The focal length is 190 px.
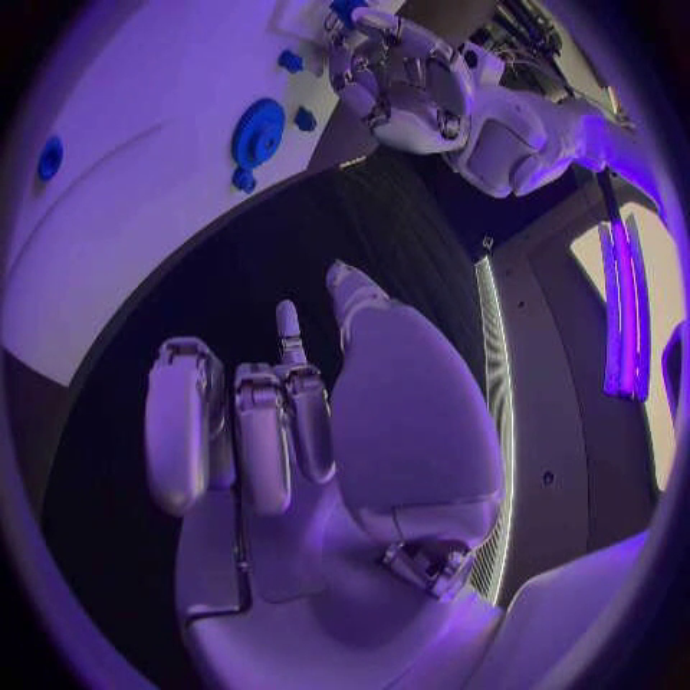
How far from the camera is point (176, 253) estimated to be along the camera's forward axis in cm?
15.1

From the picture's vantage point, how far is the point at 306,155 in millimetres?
257

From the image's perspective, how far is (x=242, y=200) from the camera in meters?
0.20

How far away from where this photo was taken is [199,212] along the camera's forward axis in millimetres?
146

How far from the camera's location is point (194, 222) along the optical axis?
0.15m

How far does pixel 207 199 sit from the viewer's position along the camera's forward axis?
0.14m

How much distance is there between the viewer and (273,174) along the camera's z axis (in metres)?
0.22

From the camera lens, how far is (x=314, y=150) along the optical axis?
26.2cm
